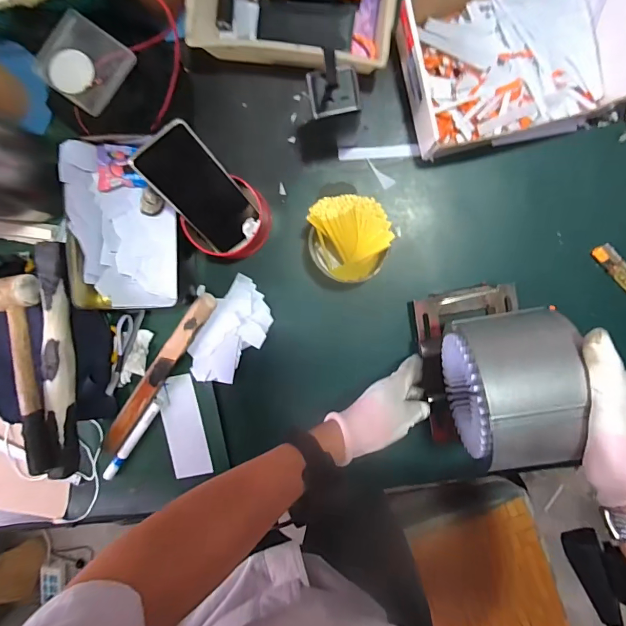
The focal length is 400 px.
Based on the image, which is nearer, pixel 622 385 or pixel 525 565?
pixel 622 385

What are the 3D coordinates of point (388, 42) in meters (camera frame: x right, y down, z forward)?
(0.088, -0.317, 0.455)

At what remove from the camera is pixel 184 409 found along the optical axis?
1.970 feet

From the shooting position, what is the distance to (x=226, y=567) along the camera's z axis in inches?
13.69

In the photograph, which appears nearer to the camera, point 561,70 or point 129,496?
point 561,70

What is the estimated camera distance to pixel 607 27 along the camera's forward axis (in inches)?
17.92

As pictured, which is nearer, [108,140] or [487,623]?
[108,140]

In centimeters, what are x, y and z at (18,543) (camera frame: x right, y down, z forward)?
(-115.8, 90.8, 161.3)

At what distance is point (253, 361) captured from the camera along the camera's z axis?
57.7 cm

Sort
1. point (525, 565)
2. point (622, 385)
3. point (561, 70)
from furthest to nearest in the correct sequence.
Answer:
point (525, 565), point (561, 70), point (622, 385)

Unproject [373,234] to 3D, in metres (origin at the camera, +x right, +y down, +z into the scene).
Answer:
(0.073, -0.095, 0.475)

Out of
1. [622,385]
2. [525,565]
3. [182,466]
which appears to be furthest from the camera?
[525,565]

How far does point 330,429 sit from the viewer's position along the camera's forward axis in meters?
0.420

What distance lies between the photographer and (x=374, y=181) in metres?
0.538

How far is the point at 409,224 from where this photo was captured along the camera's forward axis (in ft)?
1.770

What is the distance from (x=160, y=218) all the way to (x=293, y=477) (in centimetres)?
37.4

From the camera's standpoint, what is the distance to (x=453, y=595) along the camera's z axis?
32.20 inches

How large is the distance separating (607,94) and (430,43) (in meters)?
0.228

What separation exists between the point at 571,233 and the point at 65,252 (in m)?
0.668

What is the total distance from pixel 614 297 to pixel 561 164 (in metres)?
0.195

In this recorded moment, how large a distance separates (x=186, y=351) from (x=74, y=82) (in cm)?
38.3

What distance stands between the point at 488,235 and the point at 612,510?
339 millimetres

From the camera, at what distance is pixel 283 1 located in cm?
49.5
